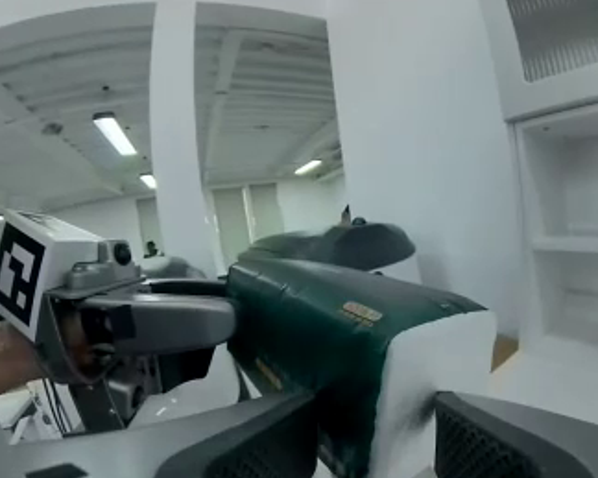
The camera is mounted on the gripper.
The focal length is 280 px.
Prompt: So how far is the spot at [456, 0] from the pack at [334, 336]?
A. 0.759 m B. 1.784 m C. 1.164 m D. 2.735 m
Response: C

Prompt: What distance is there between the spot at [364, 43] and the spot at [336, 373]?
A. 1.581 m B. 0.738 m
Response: A

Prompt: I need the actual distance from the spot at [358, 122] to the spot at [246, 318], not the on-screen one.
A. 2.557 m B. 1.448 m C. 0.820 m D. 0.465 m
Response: B

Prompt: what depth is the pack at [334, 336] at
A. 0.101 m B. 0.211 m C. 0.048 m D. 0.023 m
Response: A

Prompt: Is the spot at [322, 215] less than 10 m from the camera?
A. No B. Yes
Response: B

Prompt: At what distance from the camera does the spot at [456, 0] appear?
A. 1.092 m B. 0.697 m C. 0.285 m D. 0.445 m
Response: B

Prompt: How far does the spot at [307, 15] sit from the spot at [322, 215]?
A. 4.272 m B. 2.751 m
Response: A

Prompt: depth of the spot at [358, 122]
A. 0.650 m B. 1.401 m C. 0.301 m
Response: B

